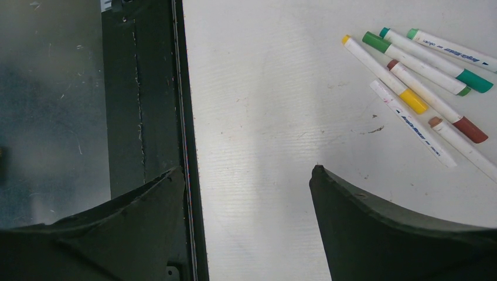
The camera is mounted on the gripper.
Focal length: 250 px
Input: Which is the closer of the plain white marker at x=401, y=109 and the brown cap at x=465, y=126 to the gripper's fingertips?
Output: plain white marker
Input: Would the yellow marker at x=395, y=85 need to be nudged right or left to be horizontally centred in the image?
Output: left
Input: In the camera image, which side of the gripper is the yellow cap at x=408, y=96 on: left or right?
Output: right
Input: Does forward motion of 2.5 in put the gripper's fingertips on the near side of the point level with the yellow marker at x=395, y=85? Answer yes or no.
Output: yes
